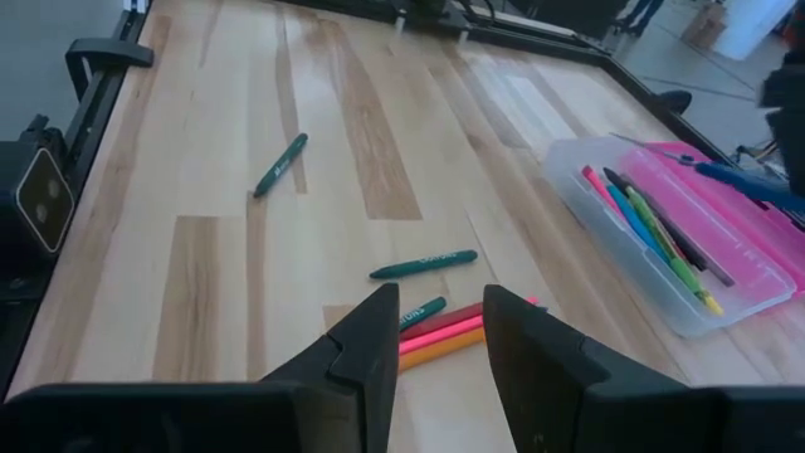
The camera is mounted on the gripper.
From the camera's view, is it untrue that the green crayon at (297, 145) is not to the right of the scissors?
Answer:
no
Which direction, right or left as seen in the image, should the green crayon be nudged to get it farther from the scissors?
Answer:
left
